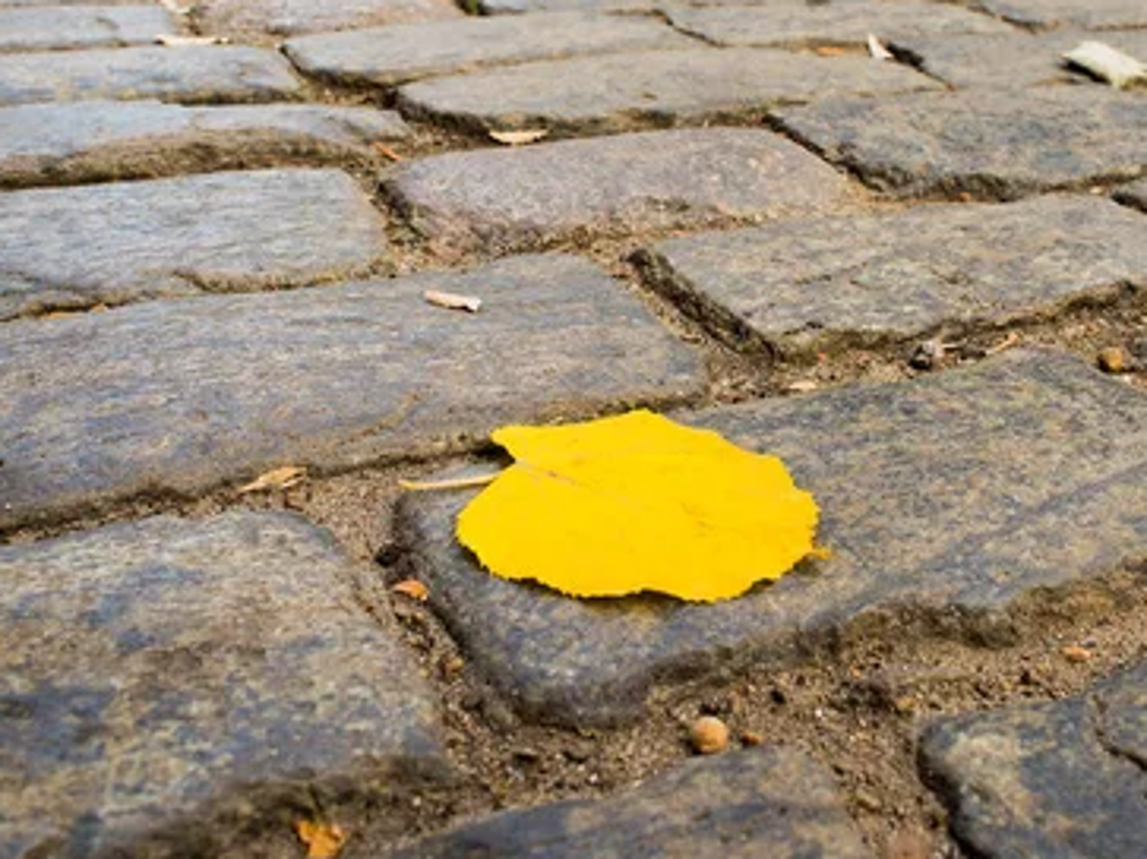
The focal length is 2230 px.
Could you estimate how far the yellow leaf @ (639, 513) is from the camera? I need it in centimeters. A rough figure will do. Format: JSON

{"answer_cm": 48}

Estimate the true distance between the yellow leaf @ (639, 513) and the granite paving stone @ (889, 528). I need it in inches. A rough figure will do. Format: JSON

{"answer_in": 2}

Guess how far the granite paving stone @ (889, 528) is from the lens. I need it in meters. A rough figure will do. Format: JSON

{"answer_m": 0.49}

